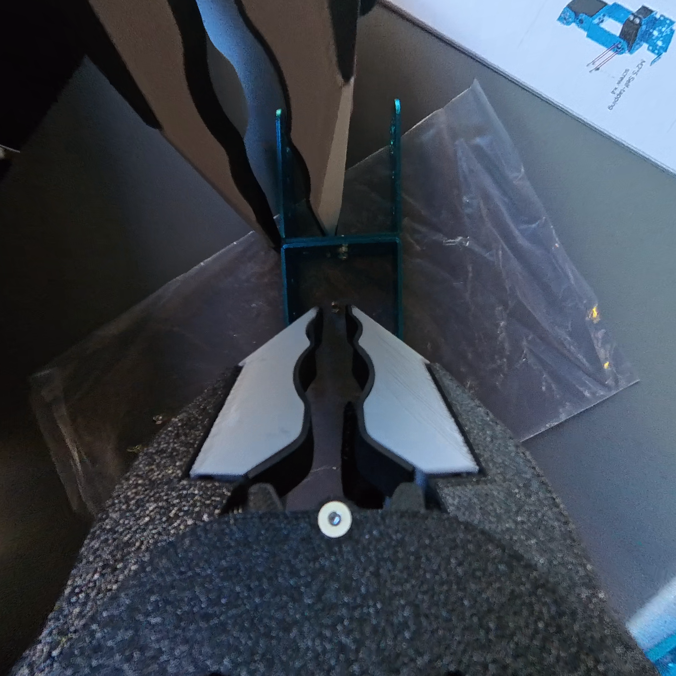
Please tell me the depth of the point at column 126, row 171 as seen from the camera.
Depth: 0.160 m.
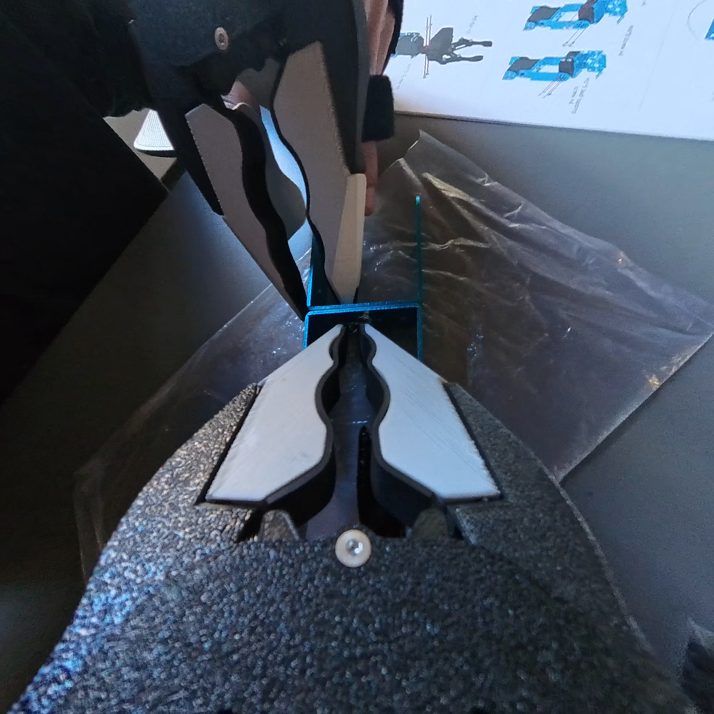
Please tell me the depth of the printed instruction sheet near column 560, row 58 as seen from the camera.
Depth: 0.180 m.
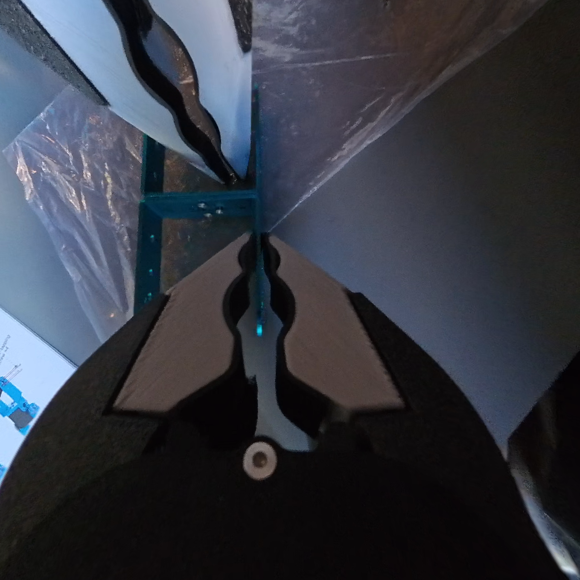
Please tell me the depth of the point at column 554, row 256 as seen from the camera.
Depth: 0.139 m.
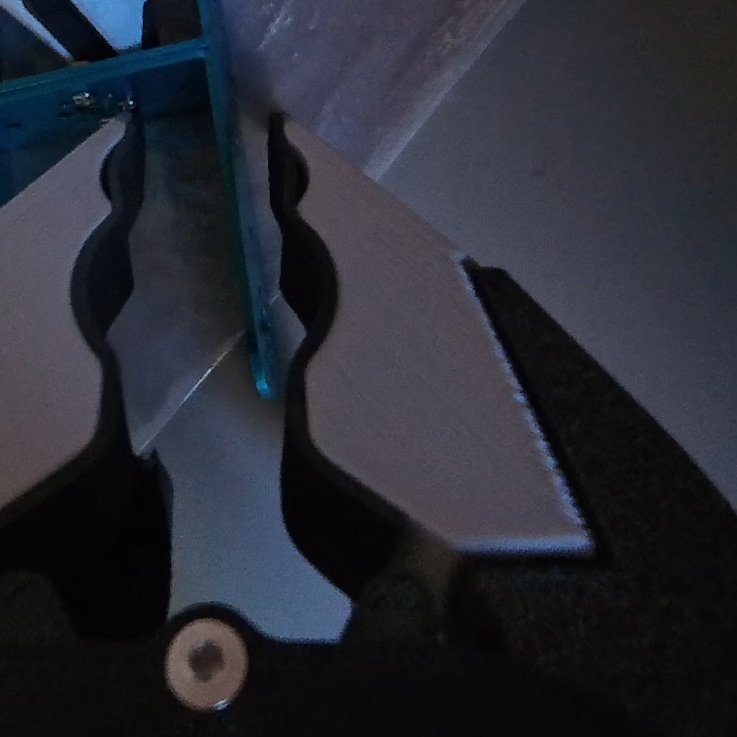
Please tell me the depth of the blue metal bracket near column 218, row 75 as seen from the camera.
Depth: 0.126 m.
